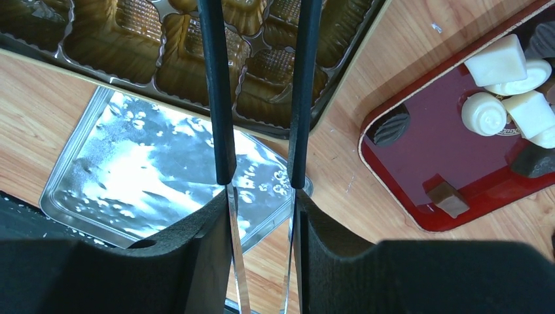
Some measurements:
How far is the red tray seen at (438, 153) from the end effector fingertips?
7.0 in
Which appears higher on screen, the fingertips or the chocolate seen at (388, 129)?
the chocolate seen at (388, 129)
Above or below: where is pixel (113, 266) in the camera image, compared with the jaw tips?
below
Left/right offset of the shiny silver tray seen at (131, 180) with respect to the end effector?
4.7 in to the left
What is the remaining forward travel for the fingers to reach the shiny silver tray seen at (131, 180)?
2.4 in
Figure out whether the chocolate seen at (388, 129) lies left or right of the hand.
right
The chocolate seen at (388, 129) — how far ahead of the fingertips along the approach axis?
2.7 in
